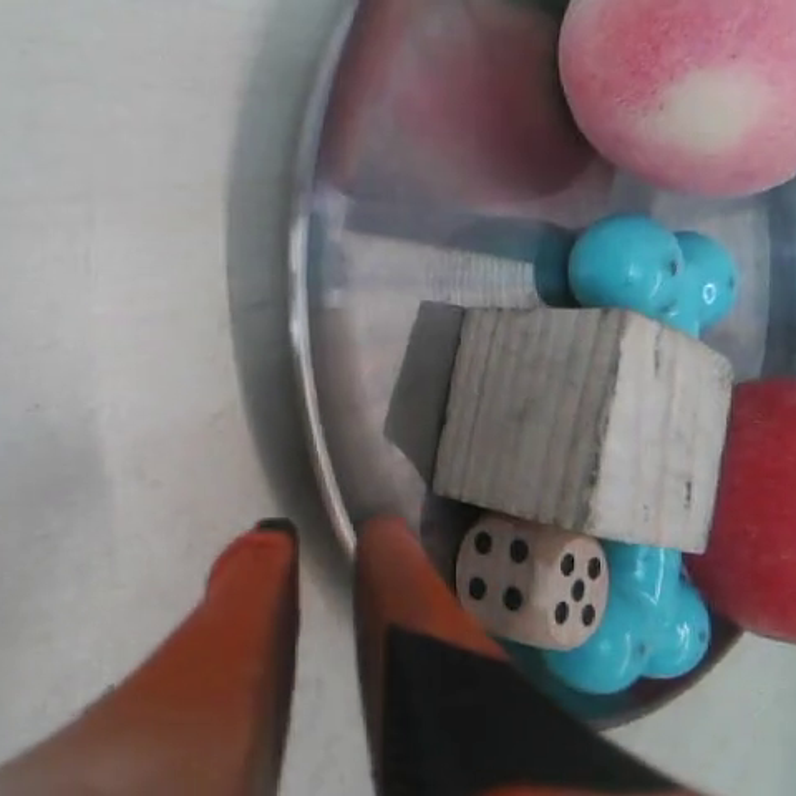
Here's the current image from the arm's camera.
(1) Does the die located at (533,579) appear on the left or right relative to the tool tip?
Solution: right
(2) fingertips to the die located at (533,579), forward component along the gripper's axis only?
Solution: 68 millimeters
